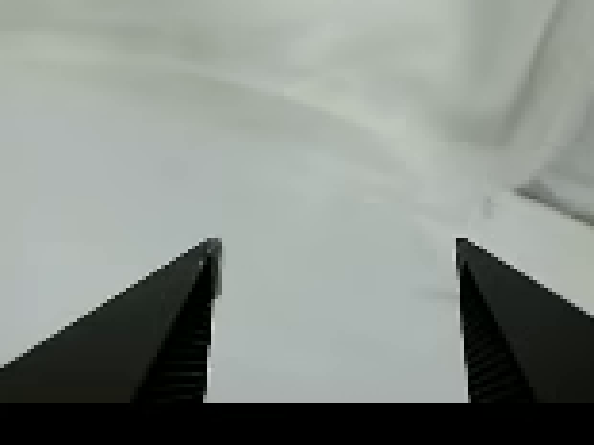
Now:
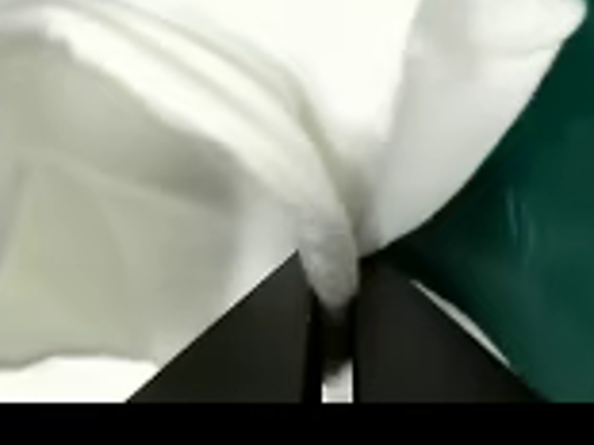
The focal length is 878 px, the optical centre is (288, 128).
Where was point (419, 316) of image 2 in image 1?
on the gripper
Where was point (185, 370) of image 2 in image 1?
on the gripper
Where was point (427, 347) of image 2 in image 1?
on the gripper
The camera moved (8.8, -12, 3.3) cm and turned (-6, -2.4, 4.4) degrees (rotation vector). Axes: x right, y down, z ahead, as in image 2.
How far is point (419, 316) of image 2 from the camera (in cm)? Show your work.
Same point in image 1: it moves with the camera, so can't triangulate
Depth: about 13.1 cm
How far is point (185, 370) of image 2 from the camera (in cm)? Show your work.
Same point in image 1: it moves with the camera, so can't triangulate
Depth: about 11.1 cm
